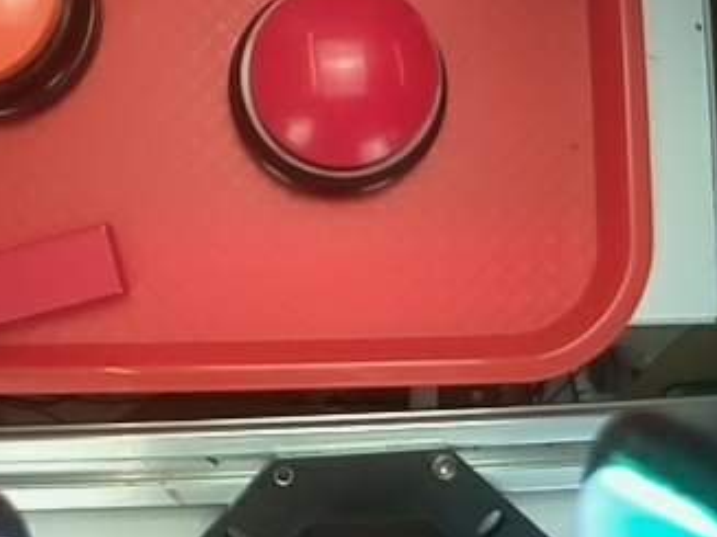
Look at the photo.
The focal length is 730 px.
[request] Please tell me the depth of the block located at 5,286 as seen from the camera.
A: 61 cm B: 27 cm C: 41 cm D: 91 cm
[reply] B
[request] Next, the distance between the spot at 547,450 and the spot at 137,463.
A: 51 cm B: 16 cm C: 29 cm
[reply] B
[request] So how far away from us is the spot at 485,123 in this picture?
A: 30 cm B: 56 cm
[reply] A
[request] the depth at the spot at 593,375?
A: 30 cm B: 20 cm C: 13 cm
[reply] A
